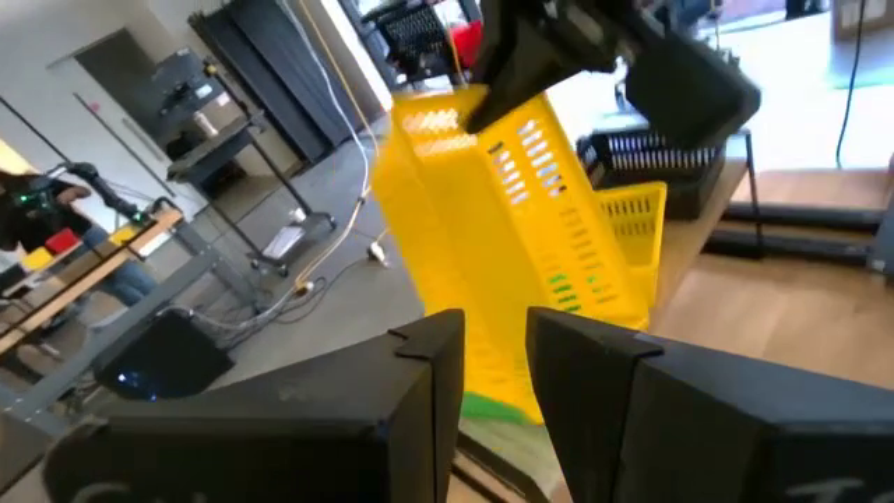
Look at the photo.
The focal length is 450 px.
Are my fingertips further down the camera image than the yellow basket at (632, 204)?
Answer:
yes
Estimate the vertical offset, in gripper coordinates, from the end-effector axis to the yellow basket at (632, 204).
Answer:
0.050m down
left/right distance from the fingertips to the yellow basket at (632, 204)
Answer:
0.167m right
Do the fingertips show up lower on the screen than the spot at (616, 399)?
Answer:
no
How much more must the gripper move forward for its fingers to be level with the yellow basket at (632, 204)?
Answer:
0.339m
